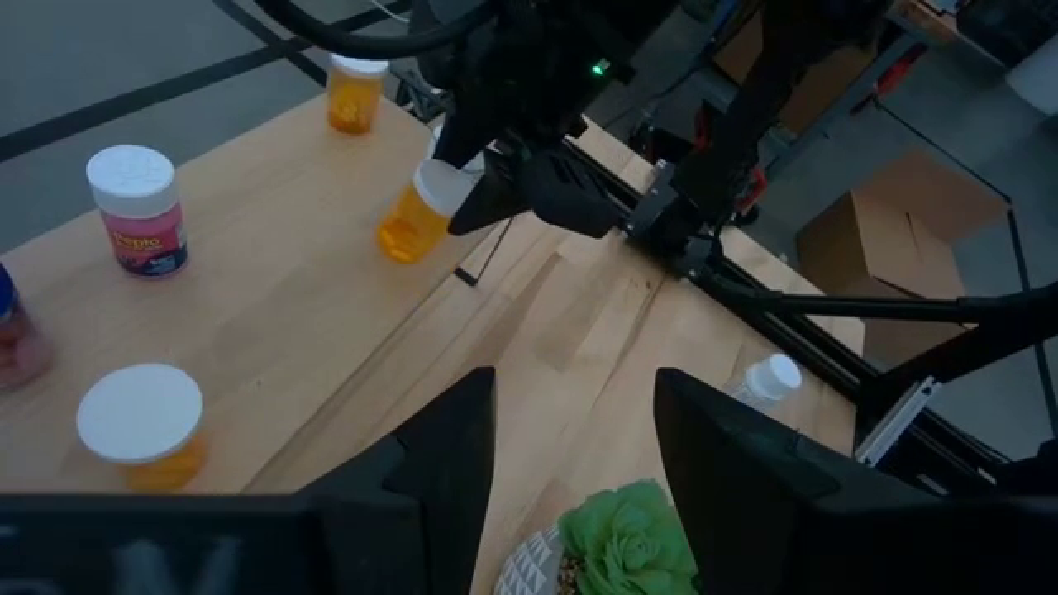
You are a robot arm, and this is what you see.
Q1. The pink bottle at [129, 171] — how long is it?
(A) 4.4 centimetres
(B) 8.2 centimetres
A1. (B)

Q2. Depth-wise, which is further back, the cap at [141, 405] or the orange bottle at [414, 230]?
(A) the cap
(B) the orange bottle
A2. (B)

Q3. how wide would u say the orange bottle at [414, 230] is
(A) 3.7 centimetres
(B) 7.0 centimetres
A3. (A)

